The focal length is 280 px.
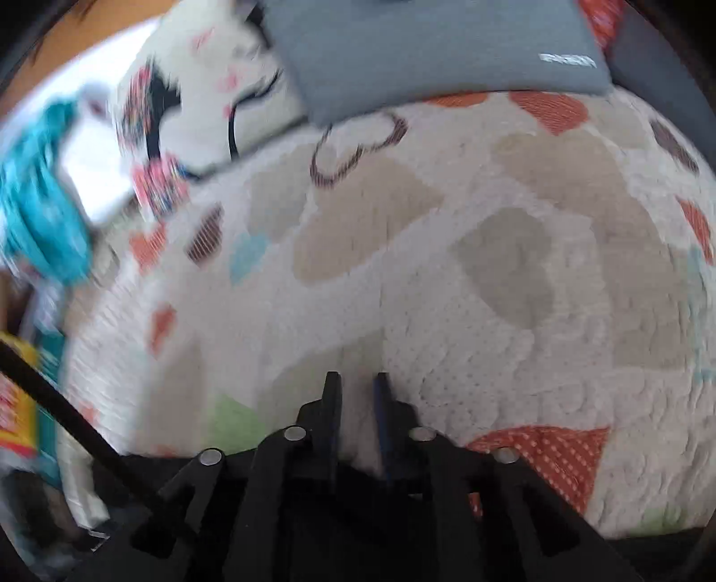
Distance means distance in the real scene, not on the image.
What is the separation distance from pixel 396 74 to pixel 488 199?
20.0cm

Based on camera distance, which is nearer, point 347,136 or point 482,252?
point 482,252

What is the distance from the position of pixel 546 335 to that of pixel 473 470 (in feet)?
0.253

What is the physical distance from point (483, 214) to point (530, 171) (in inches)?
2.23

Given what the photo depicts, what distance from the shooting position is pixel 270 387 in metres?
0.160

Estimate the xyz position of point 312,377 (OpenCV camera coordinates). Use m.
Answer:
(-0.023, 0.038, 0.149)

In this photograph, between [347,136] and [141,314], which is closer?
[347,136]

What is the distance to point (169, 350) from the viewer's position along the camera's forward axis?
23.5 centimetres

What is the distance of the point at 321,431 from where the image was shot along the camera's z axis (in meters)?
0.086

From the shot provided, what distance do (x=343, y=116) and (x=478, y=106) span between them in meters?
0.154

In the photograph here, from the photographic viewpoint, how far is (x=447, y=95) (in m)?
0.211

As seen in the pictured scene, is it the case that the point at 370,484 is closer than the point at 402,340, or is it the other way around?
the point at 370,484

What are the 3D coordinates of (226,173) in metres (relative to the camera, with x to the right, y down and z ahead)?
(-0.178, -0.187, 0.321)

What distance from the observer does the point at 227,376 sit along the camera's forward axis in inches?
7.14

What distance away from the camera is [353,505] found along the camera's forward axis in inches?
3.73

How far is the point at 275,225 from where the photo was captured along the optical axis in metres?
0.231

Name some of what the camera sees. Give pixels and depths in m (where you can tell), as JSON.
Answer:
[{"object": "quilt", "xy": [470, 269], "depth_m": 0.135}, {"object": "pants", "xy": [340, 484]}, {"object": "teal cloth", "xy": [40, 215]}]

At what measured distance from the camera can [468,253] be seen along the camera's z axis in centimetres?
13.9
